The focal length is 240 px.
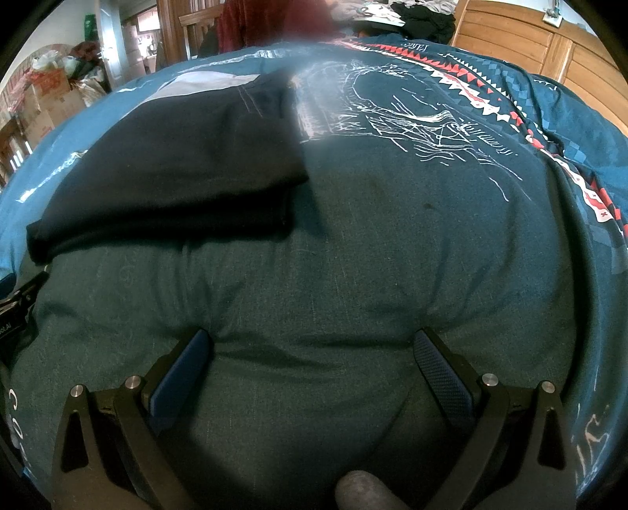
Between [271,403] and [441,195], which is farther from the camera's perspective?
[441,195]

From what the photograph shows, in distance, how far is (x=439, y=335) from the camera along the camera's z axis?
0.275 ft

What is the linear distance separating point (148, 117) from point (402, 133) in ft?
0.811

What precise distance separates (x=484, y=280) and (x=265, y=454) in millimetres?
118

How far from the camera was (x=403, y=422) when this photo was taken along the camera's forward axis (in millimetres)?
70

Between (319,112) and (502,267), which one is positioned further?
(319,112)

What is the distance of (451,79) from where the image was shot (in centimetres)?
30.9

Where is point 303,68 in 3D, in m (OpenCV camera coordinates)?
(-0.015, -0.312, 0.299)

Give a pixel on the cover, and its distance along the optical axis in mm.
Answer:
[392,235], 110 mm

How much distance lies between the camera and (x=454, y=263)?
0.100 metres

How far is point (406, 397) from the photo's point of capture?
2.96 inches

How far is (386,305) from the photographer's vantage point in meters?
0.092

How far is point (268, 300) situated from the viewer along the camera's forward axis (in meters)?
0.095

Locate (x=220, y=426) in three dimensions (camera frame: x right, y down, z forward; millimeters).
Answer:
(-34, 61, 70)

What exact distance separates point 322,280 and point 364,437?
64 millimetres

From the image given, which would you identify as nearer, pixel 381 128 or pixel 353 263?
pixel 353 263

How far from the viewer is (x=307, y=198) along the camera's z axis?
0.414 feet

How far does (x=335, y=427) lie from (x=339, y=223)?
3.52 inches
